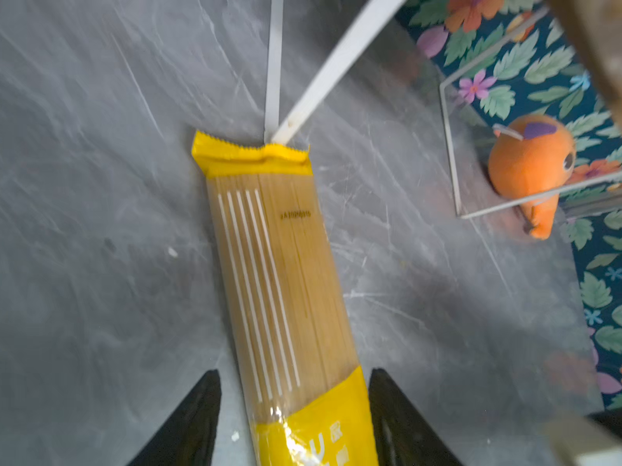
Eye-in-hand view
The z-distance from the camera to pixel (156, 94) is 16 cm.
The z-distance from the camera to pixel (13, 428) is 10 cm.
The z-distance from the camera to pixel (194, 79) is 18 cm.
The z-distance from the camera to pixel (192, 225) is 16 cm.
